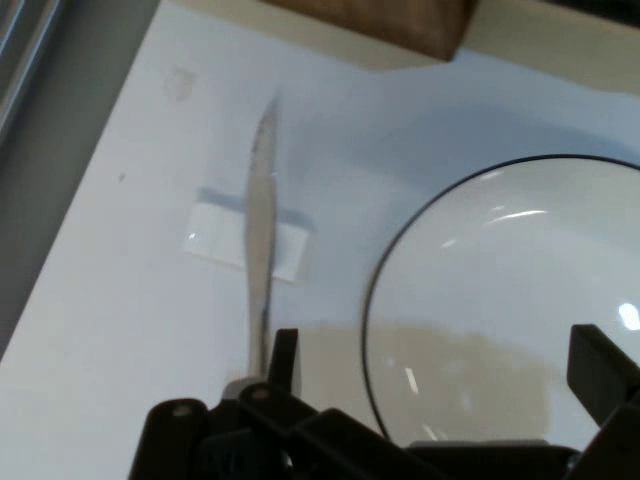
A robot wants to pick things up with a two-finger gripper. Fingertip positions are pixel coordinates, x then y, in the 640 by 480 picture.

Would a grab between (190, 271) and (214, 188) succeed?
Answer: Yes

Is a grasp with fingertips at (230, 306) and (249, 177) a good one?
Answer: Yes

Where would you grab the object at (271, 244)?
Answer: [[183, 235], [321, 249]]

